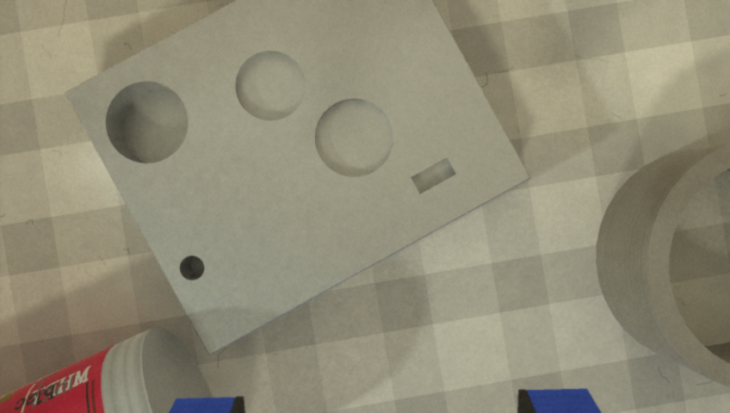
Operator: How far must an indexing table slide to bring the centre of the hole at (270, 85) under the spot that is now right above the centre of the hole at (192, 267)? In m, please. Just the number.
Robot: 0.07
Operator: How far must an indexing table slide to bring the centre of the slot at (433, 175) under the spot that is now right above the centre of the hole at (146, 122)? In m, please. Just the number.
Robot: 0.11
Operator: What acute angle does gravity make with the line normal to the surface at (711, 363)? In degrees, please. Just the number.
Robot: 0
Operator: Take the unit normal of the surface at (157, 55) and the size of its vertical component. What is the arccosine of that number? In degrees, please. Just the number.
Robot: 0
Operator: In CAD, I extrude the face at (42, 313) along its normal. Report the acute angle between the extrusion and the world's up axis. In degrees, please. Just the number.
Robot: 0
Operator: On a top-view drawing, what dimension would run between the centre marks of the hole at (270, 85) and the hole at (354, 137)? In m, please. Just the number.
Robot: 0.04
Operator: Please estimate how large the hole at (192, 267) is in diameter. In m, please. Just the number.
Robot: 0.01
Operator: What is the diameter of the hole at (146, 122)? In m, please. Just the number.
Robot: 0.03
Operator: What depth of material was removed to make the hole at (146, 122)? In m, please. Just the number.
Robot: 0.02
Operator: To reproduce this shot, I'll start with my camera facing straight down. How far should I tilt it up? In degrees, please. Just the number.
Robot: 1
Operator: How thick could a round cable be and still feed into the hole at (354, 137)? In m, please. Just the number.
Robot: 0.03
